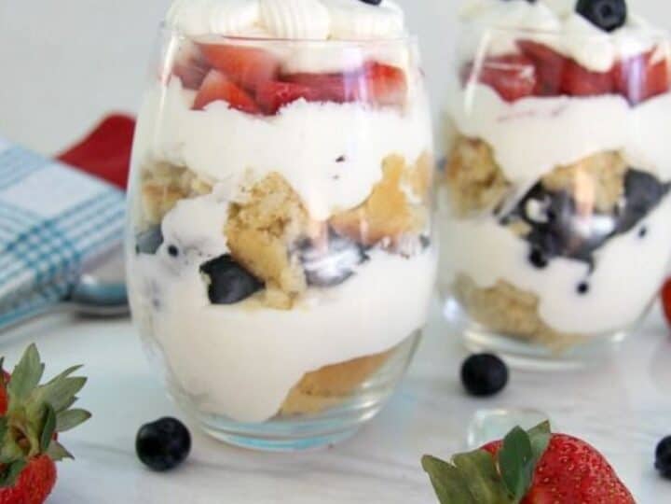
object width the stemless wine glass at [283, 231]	3.3 inches
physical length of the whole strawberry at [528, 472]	1.8 inches
